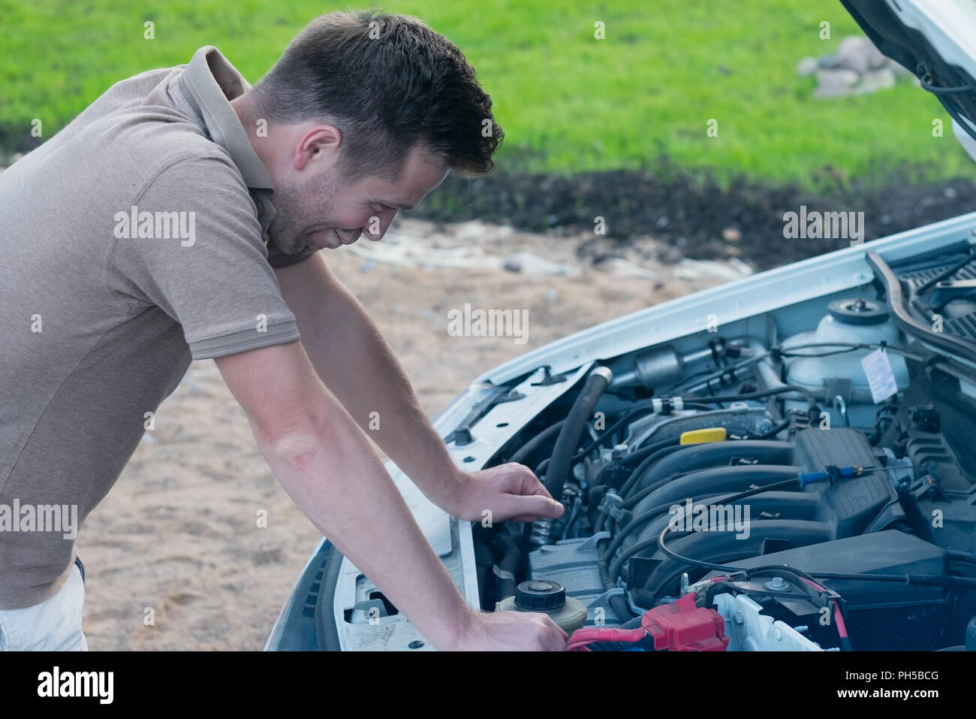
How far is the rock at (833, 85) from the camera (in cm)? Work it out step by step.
Edges: (815, 79), (859, 79)
Actual span ≈ 38.3 cm
Span in pixels = 859 − 815 = 44 px
Focal length ≈ 980 px
Distance = focal length × actual span / span in pixels = 980 × 38.3 / 44 = 853.0 cm
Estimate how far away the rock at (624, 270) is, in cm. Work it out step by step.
Edges: (598, 265), (657, 274)
Actual span ≈ 39.4 cm
Span in pixels = √((657 − 598)² + (274 − 265)²) = 60 px
Distance = focal length × actual span / span in pixels = 980 × 39.4 / 60 = 643.5 cm
